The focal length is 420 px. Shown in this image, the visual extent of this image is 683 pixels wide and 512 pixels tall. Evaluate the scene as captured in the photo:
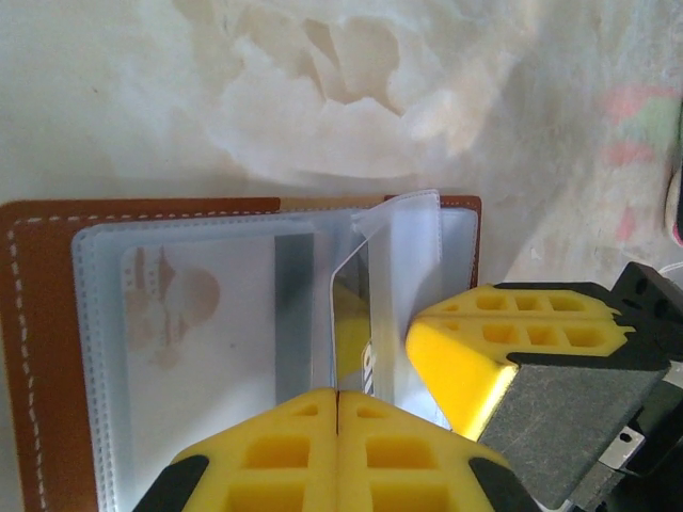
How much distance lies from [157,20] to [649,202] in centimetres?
47.7

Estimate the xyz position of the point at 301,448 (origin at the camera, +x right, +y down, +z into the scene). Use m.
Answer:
(-0.006, 0.032, 0.071)

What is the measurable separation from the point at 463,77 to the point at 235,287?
12.5cm

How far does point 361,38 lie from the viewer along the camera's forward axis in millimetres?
126

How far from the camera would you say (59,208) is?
79 millimetres

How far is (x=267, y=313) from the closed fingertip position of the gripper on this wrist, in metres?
0.033

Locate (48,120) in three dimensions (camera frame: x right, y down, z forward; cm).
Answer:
(-5.3, -2.6, 7.6)

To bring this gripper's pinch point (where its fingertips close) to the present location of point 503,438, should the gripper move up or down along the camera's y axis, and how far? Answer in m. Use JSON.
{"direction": "down", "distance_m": 0.019}

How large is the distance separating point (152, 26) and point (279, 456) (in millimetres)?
88

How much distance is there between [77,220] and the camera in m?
0.081

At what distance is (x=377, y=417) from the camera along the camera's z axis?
0.258 ft

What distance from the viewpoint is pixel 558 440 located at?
119 millimetres

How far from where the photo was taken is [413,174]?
0.496 ft

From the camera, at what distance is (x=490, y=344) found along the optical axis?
0.125 meters

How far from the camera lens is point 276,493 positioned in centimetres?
5.9

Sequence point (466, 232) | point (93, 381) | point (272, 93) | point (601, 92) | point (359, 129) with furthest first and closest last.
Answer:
point (601, 92) > point (466, 232) > point (359, 129) > point (272, 93) > point (93, 381)

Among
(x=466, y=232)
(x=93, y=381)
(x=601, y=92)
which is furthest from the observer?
(x=601, y=92)

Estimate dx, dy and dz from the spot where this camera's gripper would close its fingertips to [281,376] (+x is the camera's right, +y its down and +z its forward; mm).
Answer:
(-16, -1, 25)

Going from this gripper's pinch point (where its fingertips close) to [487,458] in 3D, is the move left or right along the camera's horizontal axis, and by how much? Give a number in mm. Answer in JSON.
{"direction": "right", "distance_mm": 22}

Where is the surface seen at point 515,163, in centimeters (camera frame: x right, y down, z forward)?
(8.9, -4.7, 20.6)

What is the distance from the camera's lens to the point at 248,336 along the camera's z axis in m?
0.110

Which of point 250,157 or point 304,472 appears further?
point 250,157

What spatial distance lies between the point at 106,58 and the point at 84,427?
0.075 m

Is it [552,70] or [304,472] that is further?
[552,70]

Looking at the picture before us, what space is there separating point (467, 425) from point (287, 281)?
0.227 ft

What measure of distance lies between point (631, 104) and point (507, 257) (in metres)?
0.223

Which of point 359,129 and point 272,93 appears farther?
point 359,129
